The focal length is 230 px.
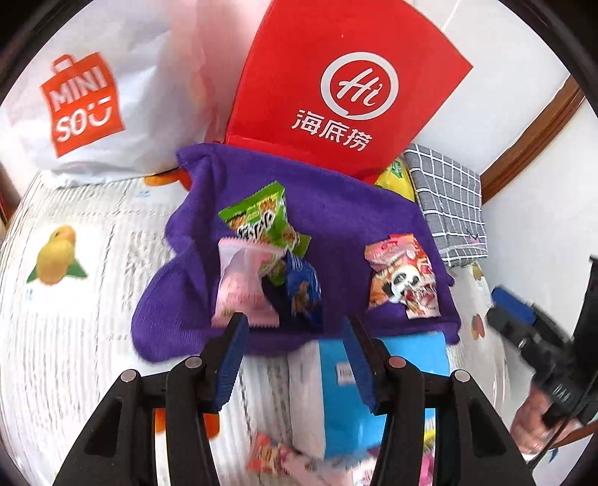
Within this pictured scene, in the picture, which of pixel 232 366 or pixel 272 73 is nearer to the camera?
pixel 232 366

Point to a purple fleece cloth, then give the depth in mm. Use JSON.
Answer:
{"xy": [336, 209], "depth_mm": 295}

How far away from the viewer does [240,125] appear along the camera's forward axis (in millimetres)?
213

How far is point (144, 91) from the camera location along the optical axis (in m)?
0.115

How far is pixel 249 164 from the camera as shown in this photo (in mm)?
244

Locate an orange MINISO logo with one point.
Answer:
(97, 105)

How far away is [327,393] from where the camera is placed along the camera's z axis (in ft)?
0.418

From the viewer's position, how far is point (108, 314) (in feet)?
0.457

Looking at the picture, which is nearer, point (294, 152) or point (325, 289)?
point (325, 289)

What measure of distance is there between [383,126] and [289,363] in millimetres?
271

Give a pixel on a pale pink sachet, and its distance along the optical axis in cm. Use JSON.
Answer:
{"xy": [243, 288], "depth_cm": 17.3}

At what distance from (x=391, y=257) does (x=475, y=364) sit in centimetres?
29.2

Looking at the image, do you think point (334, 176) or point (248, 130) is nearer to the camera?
point (248, 130)

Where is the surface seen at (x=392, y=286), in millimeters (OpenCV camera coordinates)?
(100, 27, 220)

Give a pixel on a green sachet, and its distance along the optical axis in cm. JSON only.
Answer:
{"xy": [262, 217], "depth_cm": 18.9}

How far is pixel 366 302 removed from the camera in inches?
9.57

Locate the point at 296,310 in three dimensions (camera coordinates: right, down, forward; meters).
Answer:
(0.002, 0.040, 0.180)

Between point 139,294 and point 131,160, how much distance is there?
135 mm

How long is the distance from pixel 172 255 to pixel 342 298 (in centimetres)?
17.2

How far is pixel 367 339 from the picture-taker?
0.089 m

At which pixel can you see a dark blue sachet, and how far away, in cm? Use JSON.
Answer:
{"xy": [305, 295], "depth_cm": 18.6}

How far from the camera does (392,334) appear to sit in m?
0.188
